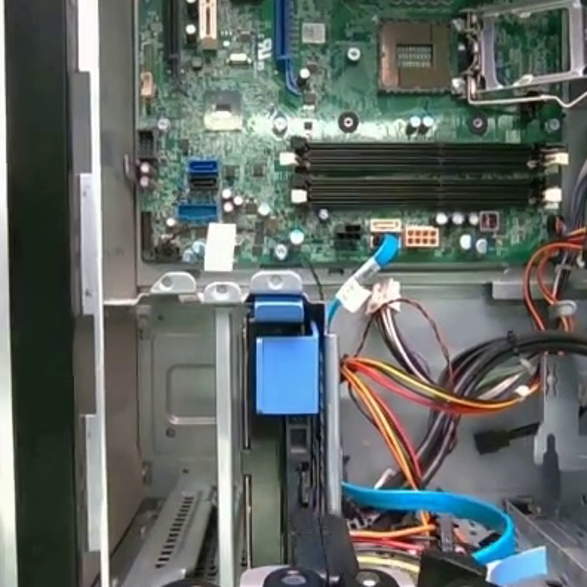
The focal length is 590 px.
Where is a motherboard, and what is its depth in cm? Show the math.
Pixel: (309, 119)
Edge pixels: (138, 108), (561, 108)
Size in pixels = 561 − 138 = 423 px
True size ≈ 24.3 cm
Depth = focal length × true size ÷ size in pixels = 590 × 24.3 ÷ 423 = 33.9 cm
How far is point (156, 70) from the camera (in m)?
0.331
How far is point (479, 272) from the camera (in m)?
0.350
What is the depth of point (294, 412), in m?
0.198
